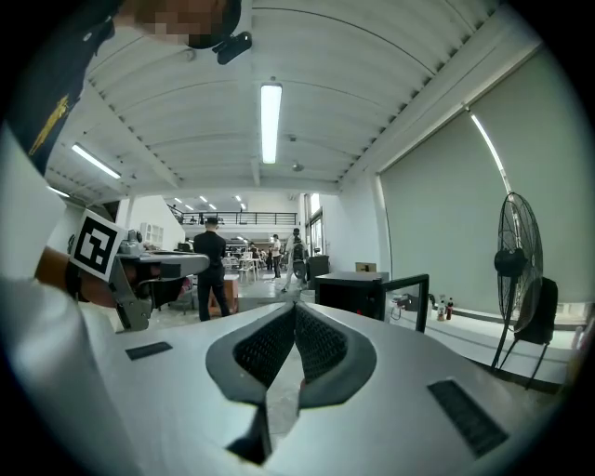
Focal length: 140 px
in the picture how much farther away the spot at pixel 353,232 is than the spot at pixel 401,246
Use feet.
Answer:
3.1 feet
Which has the larger distance to the camera, the spot at pixel 181,247 or the spot at pixel 377,173?
Answer:
The spot at pixel 181,247
nearer the camera? the spot at pixel 387,174 or the spot at pixel 294,113
Answer:
The spot at pixel 294,113
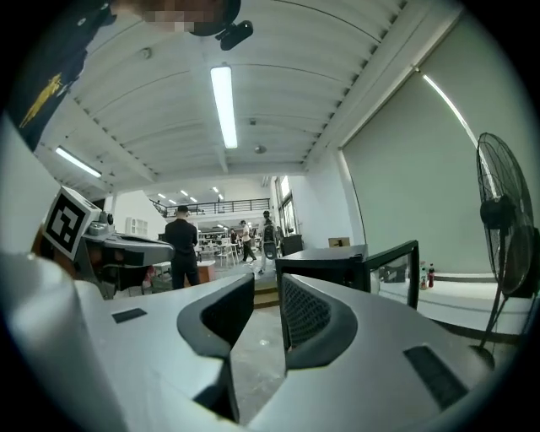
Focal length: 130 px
Which has the larger distance to the camera, the spot at pixel 376,160 or the spot at pixel 260,135?
Answer:
The spot at pixel 260,135
nearer the camera? the spot at pixel 190,104 or the spot at pixel 266,302
Answer:
The spot at pixel 190,104
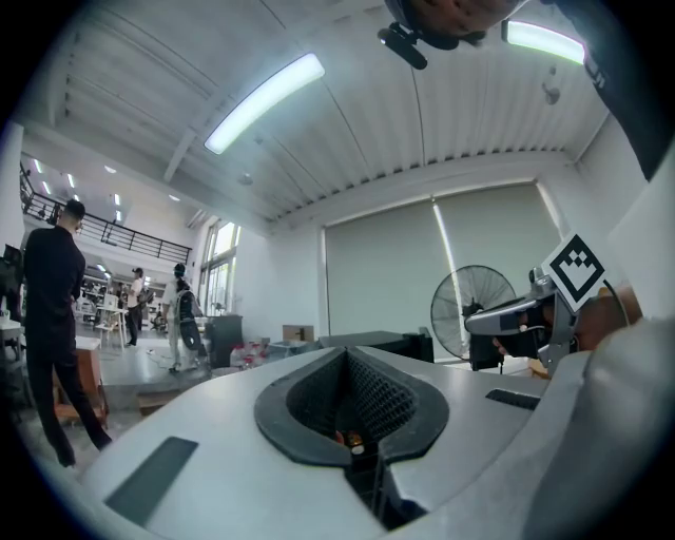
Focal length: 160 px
Which has the larger distance to the camera, the spot at pixel 256,364 or the spot at pixel 248,273?
Answer:
The spot at pixel 248,273
nearer the camera? the spot at pixel 403,347 or the spot at pixel 377,151
Answer:
The spot at pixel 403,347
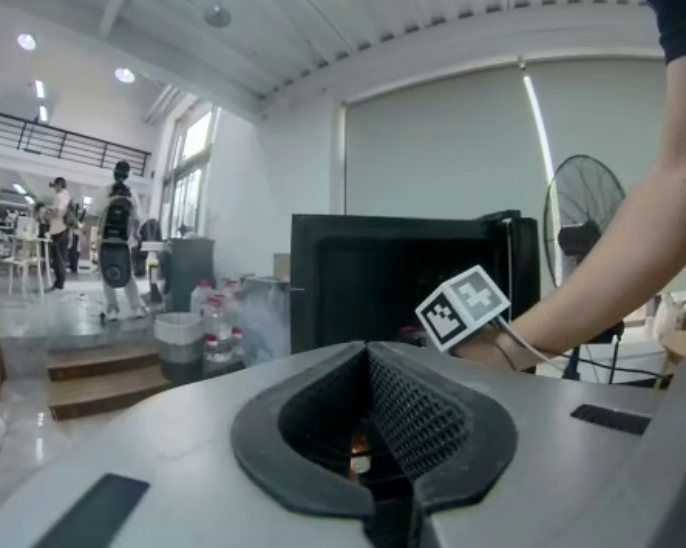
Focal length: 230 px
nearer the camera? the spot at pixel 271,65 or the spot at pixel 309,39
Answer:
The spot at pixel 309,39
